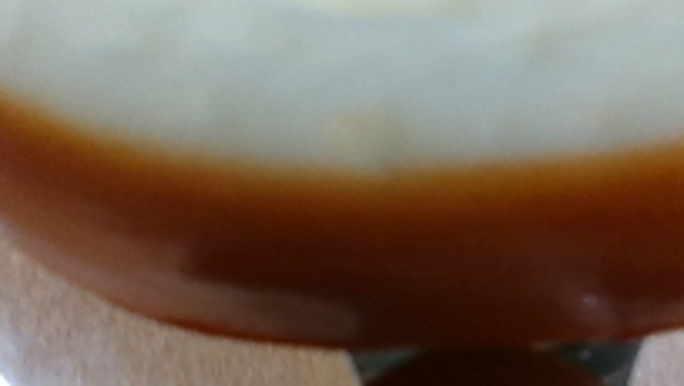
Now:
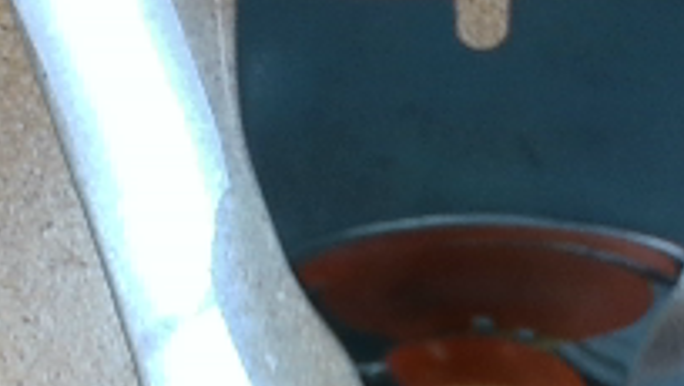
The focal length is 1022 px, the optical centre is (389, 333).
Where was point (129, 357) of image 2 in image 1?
out of view
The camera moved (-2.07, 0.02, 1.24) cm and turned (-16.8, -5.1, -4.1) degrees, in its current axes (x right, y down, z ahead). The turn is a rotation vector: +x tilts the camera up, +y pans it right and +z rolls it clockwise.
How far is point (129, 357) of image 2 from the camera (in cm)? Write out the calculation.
Same point in image 1: out of view, so can't triangulate
Depth by eye: about 26.8 cm
